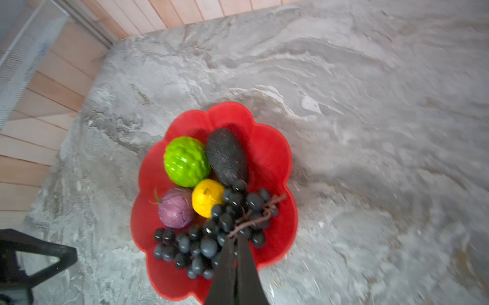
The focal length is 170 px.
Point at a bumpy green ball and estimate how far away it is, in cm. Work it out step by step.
Pixel: (187, 167)
Endpoints: (178, 137), (193, 186)
Size in the image = sqrt((193 - 178)^2 + (186 - 137)^2) = 51 px
Actual size ≈ 7.0 cm
Depth = focal length * actual size / size in the image = 170 * 7.0 / 51 = 23.3 cm
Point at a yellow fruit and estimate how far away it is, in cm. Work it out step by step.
Pixel: (207, 192)
Endpoints: (195, 210), (219, 183)
Size in the image = sqrt((219 - 195)^2 + (210 - 183)^2) = 36 px
Actual size ≈ 4.7 cm
Depth = focal length * actual size / size in the image = 170 * 4.7 / 36 = 22.2 cm
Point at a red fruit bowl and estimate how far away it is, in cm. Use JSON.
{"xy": [265, 145], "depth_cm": 23.9}
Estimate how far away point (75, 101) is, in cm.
59.8
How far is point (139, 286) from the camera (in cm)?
28.2
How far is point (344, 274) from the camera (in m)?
0.192
